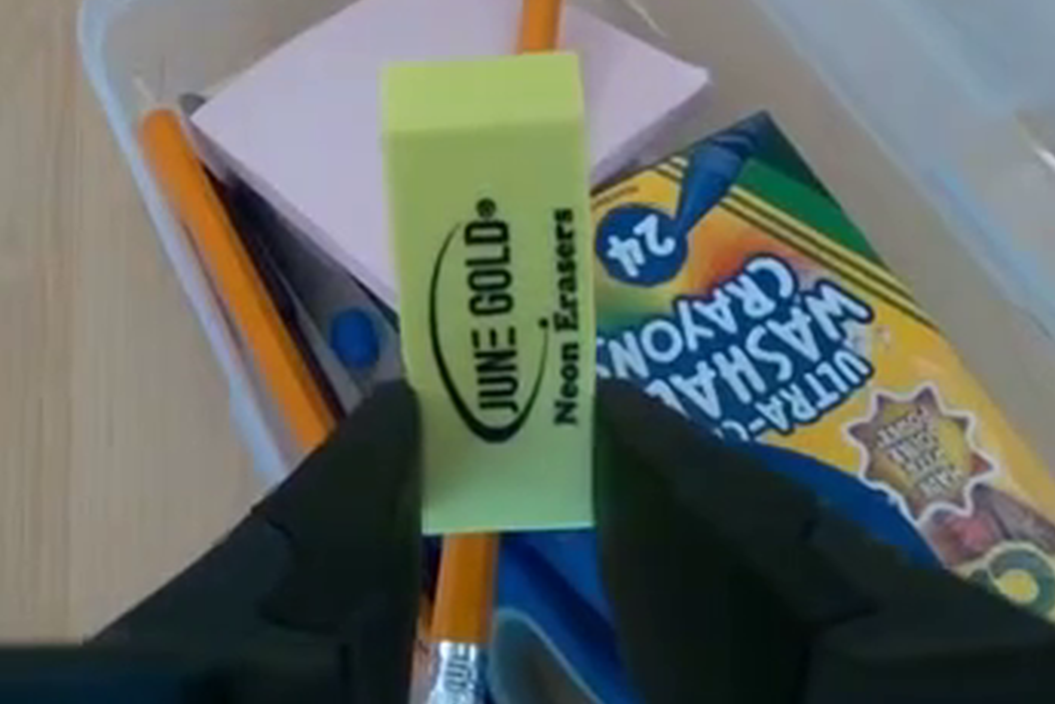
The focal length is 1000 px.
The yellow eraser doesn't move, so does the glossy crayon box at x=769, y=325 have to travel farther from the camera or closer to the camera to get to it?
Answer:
closer
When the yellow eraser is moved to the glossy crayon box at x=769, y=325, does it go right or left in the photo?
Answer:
right
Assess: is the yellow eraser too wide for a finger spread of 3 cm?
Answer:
no
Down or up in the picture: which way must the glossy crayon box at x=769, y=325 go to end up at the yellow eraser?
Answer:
up
